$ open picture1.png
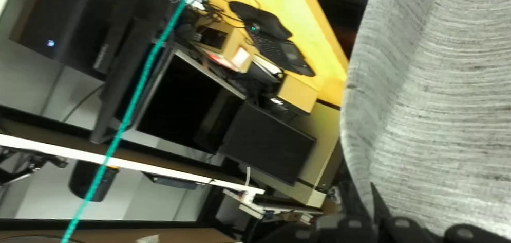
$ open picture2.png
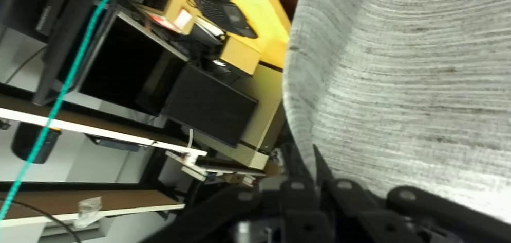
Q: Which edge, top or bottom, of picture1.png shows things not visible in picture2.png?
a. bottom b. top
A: b
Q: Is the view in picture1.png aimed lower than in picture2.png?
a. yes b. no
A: b
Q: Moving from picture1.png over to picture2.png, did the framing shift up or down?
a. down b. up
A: a
